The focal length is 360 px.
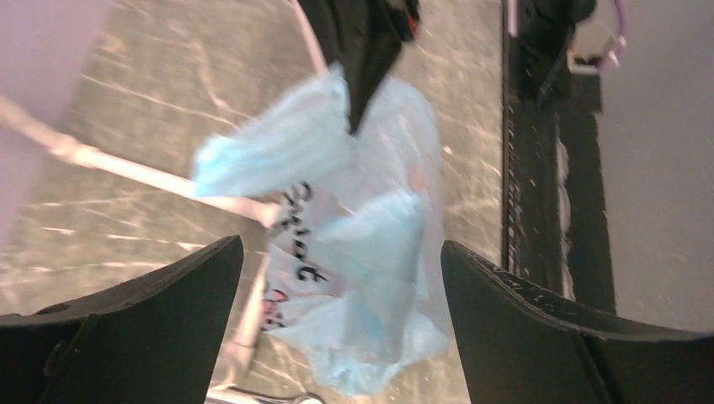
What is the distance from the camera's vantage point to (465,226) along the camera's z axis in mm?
468

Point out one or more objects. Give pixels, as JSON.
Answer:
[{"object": "bag", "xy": [371, 253]}]

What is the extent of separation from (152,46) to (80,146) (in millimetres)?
223

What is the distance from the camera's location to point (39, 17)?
0.557 meters

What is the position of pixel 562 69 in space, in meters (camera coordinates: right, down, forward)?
(0.297, -0.194, 0.517)

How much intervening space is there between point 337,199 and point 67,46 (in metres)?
0.604

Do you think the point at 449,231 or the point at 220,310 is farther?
the point at 449,231

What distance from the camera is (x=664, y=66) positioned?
1.669 feet

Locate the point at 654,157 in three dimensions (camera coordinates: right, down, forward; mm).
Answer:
(388, -60, 467)

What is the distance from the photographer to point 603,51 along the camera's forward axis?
20.64 inches

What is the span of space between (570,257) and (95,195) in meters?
0.670

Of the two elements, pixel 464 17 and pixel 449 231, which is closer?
pixel 449 231

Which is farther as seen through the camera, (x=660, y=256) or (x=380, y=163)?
(x=660, y=256)

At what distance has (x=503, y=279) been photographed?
100 millimetres

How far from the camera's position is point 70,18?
60.5 centimetres

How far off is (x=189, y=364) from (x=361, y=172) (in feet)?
0.820

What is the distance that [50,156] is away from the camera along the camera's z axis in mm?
581

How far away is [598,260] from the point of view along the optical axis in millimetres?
432
